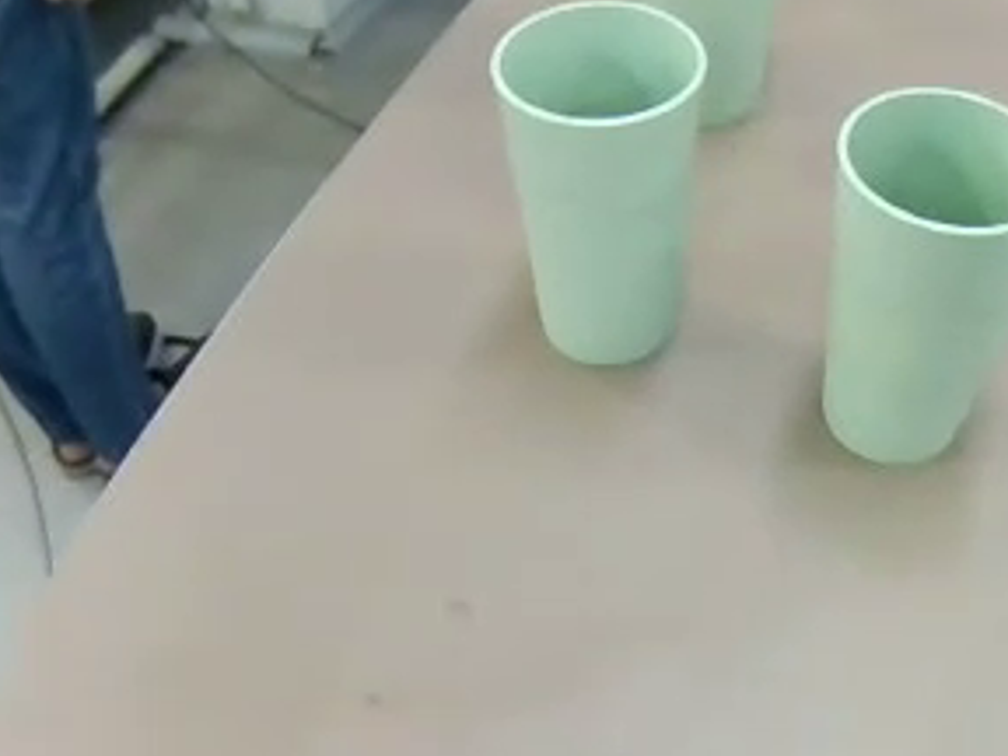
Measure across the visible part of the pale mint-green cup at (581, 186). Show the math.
Physical span ≈ 7.5 cm
Opposite edges: (520, 199), (692, 165)
Span in pixels = √((692 − 520)² + (199 − 165)²) = 175 px
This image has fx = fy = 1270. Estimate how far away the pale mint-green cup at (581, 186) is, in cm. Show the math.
Depth = focal length × physical span ÷ span in pixels = 1270 × 7.5 ÷ 175 = 54.4 cm
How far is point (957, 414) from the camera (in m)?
0.56
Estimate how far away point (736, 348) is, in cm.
62.7
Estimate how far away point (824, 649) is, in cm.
53.6
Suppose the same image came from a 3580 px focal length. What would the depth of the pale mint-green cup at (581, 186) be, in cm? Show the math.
Depth = focal length × physical span ÷ span in pixels = 3580 × 7.5 ÷ 175 = 153.4 cm
